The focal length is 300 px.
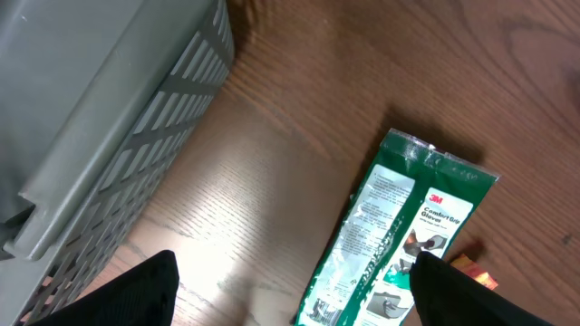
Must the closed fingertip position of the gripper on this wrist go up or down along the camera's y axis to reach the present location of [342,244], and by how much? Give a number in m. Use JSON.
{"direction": "down", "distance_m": 0.067}

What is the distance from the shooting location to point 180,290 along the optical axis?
1.300 feet

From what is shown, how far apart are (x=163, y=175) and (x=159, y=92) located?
0.220m

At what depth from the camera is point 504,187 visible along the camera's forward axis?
381mm

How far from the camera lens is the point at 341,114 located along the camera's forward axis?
1.198ft

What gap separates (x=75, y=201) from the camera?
0.144 meters

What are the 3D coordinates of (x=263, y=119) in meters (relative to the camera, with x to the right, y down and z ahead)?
(-0.036, -0.055, 0.365)

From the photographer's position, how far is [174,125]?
0.241 meters

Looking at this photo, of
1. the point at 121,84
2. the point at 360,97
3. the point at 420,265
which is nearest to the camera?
the point at 420,265

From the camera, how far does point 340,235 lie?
1.191 ft

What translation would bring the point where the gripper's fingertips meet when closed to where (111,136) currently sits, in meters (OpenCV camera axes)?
(-0.085, -0.047, 0.044)

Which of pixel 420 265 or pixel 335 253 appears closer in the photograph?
pixel 420 265

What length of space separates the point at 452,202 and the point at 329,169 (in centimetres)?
15.0

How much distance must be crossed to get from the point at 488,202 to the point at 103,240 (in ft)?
1.449

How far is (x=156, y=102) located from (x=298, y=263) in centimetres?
29.5

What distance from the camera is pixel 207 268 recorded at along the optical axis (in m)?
0.393

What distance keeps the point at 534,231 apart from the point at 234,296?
413 millimetres

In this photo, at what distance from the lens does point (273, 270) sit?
394 millimetres

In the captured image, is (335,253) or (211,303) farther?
(211,303)

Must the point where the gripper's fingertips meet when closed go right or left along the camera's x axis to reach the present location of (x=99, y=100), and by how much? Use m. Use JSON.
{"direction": "left", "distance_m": 0.089}

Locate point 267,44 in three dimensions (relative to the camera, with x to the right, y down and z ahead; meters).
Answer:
(-0.030, -0.143, 0.353)

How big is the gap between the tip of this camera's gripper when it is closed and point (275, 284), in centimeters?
32.9

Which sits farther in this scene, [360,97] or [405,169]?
[360,97]

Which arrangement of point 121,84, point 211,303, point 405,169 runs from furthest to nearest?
point 211,303
point 405,169
point 121,84

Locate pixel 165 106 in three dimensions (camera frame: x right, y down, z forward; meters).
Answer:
(-0.082, -0.037, 0.188)

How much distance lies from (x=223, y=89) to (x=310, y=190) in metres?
0.166

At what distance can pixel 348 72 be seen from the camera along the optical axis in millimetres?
358
